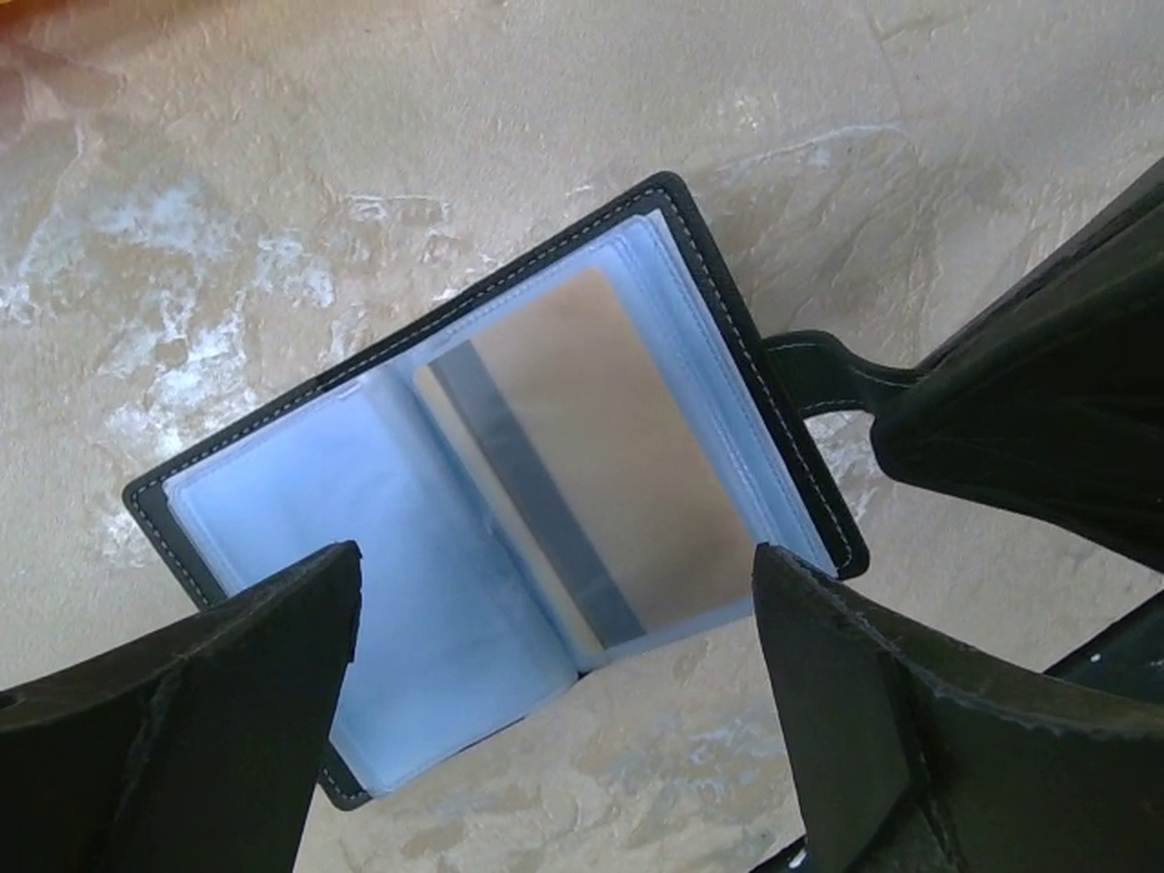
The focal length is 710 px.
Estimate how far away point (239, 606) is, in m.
0.105
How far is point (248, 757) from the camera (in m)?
0.098
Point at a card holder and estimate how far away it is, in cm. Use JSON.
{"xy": [555, 464], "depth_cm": 16.9}
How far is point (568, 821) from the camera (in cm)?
20.2
